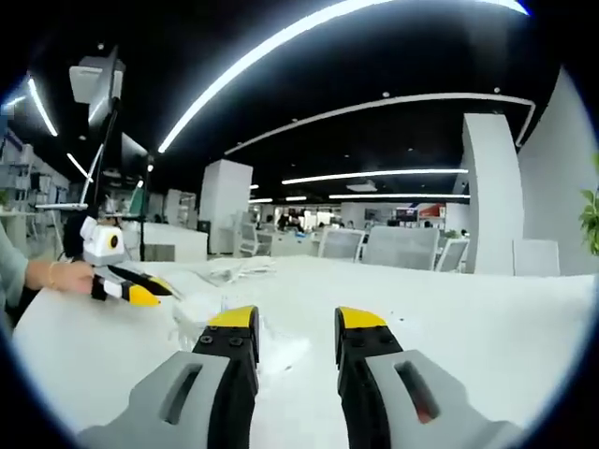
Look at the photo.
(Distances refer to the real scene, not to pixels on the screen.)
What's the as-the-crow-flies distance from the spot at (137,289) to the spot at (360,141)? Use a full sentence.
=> The real-world distance between the spot at (137,289) and the spot at (360,141) is approximately 3.81 meters.
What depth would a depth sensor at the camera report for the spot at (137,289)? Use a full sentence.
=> The distance from the camera to the spot at (137,289) is 0.20 meters.
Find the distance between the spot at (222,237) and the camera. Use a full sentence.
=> The z-distance from the camera to the spot at (222,237) is 4.49 meters.
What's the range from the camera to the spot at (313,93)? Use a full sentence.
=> The distance from the camera to the spot at (313,93) is 2.24 meters.
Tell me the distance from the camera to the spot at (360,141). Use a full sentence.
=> Along the camera's viewing axis, the spot at (360,141) is 3.35 meters out.
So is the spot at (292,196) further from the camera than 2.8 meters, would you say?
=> Yes.
